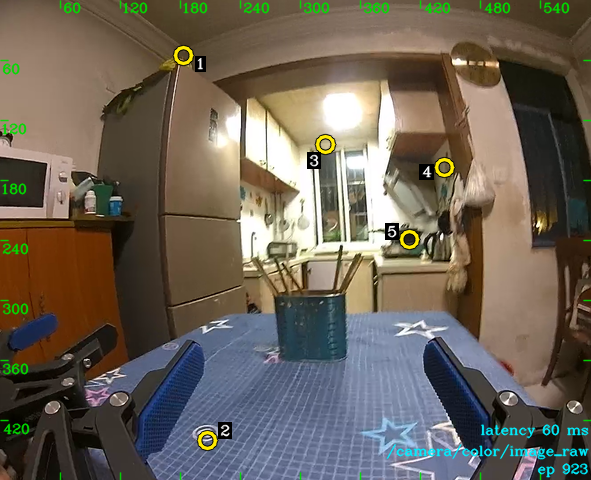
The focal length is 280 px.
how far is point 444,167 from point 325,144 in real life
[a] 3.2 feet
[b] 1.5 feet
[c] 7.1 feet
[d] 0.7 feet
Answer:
c
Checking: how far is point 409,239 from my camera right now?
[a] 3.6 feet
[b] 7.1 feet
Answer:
b
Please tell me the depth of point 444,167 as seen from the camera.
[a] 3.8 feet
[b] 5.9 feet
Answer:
b
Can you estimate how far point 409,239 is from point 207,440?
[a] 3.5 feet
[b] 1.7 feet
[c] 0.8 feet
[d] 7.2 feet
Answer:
d
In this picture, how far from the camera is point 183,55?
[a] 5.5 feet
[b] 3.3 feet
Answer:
a
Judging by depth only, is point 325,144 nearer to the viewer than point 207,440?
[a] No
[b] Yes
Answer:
a
